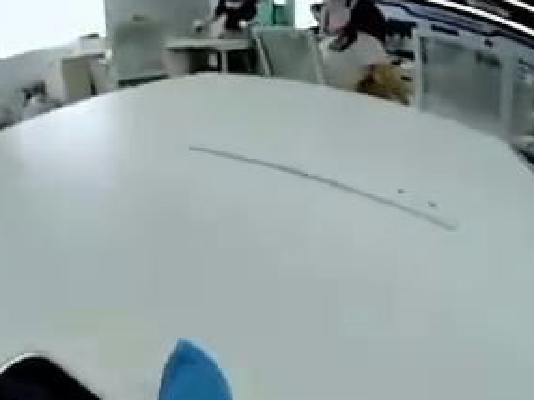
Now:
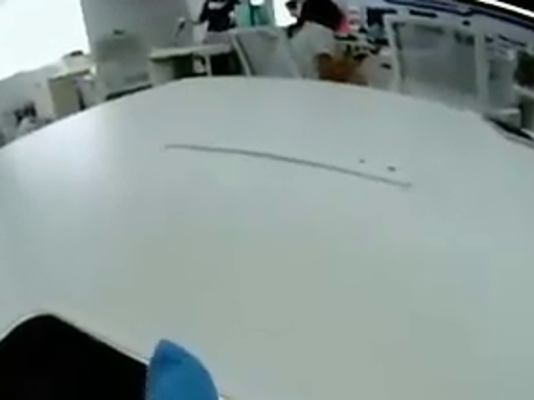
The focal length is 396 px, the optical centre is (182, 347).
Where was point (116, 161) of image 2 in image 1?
[129, 159]
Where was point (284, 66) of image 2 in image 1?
[306, 70]
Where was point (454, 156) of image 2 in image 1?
[484, 191]
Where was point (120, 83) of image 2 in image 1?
[134, 70]
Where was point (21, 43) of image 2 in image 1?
[38, 21]
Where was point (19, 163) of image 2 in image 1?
[25, 149]
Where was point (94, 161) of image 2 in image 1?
[105, 156]
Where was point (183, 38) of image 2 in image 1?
[201, 30]
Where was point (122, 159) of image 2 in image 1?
[136, 157]
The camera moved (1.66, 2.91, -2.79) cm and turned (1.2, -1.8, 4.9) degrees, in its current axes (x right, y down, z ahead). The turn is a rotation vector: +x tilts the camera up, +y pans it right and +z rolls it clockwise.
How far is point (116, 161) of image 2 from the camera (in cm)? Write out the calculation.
Match in image 1: (129, 159)
Lens distortion: too large to triangulate
Depth ≈ 43.3 cm
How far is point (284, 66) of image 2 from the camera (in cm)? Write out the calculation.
Match in image 1: (306, 70)
Lens distortion: too large to triangulate
Depth ≈ 162.7 cm
